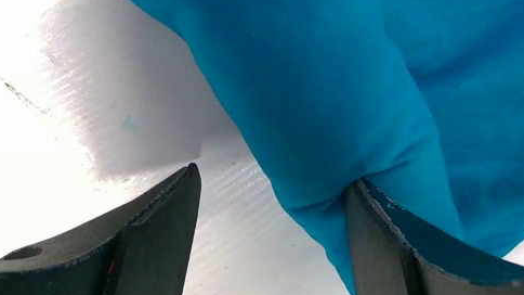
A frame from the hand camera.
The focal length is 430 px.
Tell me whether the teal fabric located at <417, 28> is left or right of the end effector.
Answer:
Right.
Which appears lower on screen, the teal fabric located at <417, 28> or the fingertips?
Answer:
The fingertips.
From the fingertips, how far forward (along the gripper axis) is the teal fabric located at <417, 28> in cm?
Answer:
5.5 centimeters.
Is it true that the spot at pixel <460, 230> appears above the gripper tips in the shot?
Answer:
No.
